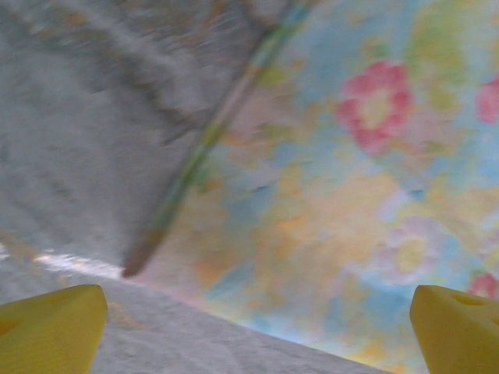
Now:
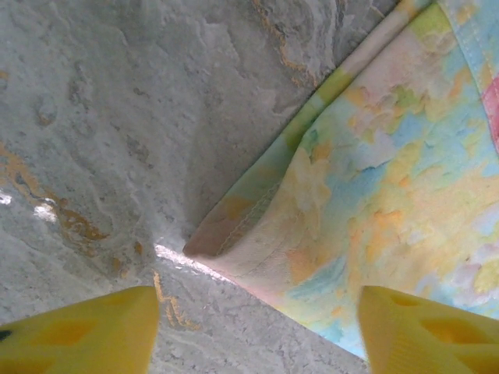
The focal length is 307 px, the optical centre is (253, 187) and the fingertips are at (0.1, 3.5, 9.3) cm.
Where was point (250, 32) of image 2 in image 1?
[129, 92]
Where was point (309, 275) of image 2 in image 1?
[218, 279]
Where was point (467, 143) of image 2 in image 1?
[339, 154]
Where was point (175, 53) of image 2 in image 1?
[75, 116]
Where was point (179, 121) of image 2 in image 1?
[89, 165]
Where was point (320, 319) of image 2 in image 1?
[243, 312]
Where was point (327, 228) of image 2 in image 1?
[229, 240]
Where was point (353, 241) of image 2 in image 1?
[260, 246]
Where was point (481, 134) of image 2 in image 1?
[347, 145]
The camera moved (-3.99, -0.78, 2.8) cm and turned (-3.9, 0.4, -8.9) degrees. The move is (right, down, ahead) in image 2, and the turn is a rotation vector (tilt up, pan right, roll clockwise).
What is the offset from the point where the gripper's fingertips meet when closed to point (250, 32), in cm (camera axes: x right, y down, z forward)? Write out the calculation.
Same point in image 1: (129, 92)
Lens distortion: small
Corrected for the turn = (129, 92) rotated by (3.9, -0.4, 8.9) degrees = (142, 49)
Shift in x = 142 - 250 = -108 px
Pixels from centre = 142 - 253 = -111 px
Depth = (focal length · move right - pixels from centre · move ahead) / shift = (307 · (-3.99) - (-111) · 2.8) / (-108) = (-1224.93 - (-310.8)) / (-108) = -914.13 / (-108) = 8.5 cm
Right of the camera = (x - centre x) · depth / focal length = (250 - 253) · 8.5 / 307 = -0.1 cm
Down from the camera = (y - centre y) · depth / focal length = (32 - 187) · 8.5 / 307 = -4.3 cm
From the fingertips = (right, down, depth) - fingertips = (-0.1, -4.3, 8.5) - (0.1, 3.5, 9.3) = (-0.2, -7.8, -0.8) cm
Would the fingertips close on that exact spot? no
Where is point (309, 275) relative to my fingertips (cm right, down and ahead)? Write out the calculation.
Same point in image 1: (218, 279)
Lens distortion: small
Corrected for the turn = (218, 279) rotated by (3.9, -0.4, 8.9) degrees = (204, 250)
Shift in x = 204 - 309 = -105 px
Pixels from centre = 204 - 253 = -49 px
Depth = (focal length · move right - pixels from centre · move ahead) / shift = (307 · (-3.99) - (-49) · 2.8) / (-105) = (-1224.93 - (-137.2)) / (-105) = -1087.73 / (-105) = 10.4 cm
Right of the camera = (x - centre x) · depth / focal length = (309 - 253) · 10.4 / 307 = 1.9 cm
Down from the camera = (y - centre y) · depth / focal length = (275 - 187) · 10.4 / 307 = 3.0 cm
From the fingertips = (right, down, depth) - fingertips = (1.9, 3.0, 10.4) - (0.1, 3.5, 9.3) = (1.8, -0.5, 1.1) cm
Would the fingertips close on that exact spot? maybe
